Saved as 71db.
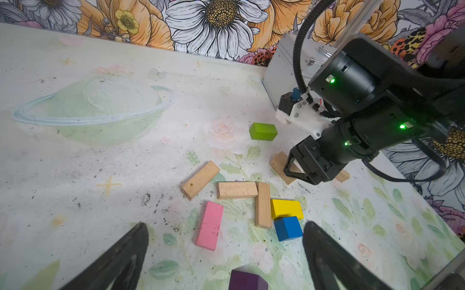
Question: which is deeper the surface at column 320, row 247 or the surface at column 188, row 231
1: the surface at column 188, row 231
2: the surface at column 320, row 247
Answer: 1: the surface at column 188, row 231

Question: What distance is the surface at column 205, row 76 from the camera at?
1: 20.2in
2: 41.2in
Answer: 1: 20.2in

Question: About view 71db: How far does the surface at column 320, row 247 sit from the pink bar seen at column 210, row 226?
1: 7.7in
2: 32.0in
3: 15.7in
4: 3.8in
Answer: 1: 7.7in

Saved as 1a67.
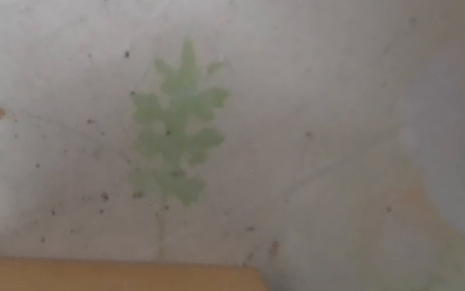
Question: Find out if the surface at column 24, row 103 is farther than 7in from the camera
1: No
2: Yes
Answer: 1: No

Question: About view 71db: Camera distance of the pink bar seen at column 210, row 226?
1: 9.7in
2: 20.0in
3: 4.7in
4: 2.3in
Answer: 1: 9.7in

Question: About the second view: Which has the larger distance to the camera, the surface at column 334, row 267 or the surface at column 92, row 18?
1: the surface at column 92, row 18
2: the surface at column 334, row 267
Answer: 2: the surface at column 334, row 267

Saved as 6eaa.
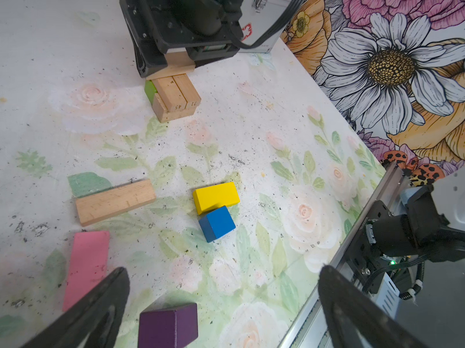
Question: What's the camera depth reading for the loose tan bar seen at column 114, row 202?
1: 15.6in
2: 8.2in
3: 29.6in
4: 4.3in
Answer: 2: 8.2in

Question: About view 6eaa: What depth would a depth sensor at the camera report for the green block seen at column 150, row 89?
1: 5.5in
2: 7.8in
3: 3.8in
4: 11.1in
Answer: 4: 11.1in

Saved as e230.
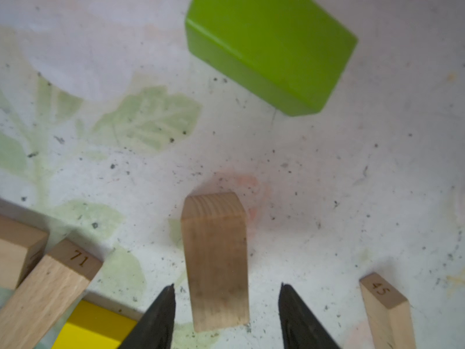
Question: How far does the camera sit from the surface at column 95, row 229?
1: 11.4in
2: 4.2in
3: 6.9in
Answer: 2: 4.2in

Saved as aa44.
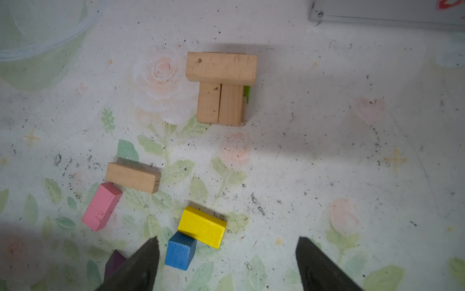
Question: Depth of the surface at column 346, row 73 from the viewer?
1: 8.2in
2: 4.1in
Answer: 1: 8.2in

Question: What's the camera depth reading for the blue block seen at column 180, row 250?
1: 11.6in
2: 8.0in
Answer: 2: 8.0in

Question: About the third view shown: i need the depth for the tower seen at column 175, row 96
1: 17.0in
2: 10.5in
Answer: 2: 10.5in

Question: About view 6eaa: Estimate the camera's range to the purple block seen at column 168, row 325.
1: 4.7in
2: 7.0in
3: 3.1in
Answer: 2: 7.0in

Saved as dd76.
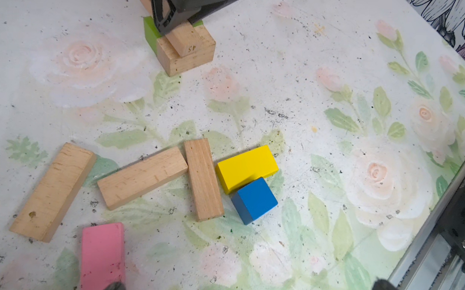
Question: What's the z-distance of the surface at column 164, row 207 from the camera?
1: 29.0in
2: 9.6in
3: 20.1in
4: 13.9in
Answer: 2: 9.6in

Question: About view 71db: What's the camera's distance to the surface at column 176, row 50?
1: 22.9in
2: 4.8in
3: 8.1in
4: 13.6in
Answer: 1: 22.9in

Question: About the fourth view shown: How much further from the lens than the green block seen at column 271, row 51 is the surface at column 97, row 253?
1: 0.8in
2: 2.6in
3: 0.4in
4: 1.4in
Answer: 4: 1.4in

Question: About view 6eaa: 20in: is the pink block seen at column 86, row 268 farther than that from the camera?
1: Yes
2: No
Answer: 2: No

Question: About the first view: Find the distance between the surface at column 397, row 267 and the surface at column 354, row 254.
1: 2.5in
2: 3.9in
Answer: 2: 3.9in

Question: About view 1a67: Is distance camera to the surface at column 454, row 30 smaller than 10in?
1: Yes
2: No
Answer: 1: Yes

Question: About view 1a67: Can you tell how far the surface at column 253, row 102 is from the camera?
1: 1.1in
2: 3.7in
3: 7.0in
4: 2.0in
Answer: 2: 3.7in

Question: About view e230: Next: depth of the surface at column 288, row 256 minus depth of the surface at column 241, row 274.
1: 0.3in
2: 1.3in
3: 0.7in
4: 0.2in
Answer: 2: 1.3in

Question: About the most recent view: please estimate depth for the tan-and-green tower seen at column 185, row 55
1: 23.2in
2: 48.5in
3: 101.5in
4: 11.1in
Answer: 4: 11.1in

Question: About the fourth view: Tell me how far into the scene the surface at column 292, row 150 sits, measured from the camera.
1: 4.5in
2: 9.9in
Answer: 1: 4.5in

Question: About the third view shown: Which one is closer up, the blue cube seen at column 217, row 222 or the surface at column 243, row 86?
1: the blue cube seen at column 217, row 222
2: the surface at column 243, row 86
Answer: 1: the blue cube seen at column 217, row 222

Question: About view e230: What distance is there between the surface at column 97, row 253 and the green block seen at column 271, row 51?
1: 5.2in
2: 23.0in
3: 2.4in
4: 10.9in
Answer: 1: 5.2in

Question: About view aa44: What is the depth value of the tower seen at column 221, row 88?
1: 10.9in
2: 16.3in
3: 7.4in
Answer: 3: 7.4in

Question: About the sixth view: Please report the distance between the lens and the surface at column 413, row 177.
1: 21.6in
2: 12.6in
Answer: 2: 12.6in

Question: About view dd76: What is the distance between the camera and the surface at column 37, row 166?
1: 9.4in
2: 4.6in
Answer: 1: 9.4in

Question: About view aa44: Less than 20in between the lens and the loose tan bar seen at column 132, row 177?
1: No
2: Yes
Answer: 2: Yes

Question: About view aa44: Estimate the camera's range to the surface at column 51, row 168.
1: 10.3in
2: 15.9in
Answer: 1: 10.3in

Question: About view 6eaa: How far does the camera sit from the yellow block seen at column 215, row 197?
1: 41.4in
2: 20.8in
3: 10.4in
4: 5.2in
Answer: 3: 10.4in

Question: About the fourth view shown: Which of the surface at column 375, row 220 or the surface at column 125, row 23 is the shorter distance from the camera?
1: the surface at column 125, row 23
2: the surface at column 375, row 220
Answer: 1: the surface at column 125, row 23

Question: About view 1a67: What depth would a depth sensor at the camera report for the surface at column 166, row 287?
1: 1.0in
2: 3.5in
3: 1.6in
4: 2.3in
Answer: 2: 3.5in

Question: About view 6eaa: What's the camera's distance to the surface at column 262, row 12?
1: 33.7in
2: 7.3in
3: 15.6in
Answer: 3: 15.6in

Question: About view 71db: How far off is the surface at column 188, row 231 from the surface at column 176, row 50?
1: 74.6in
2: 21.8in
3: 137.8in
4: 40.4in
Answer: 2: 21.8in

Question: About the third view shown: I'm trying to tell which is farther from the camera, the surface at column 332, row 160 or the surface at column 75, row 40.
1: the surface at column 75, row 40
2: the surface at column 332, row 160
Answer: 2: the surface at column 332, row 160

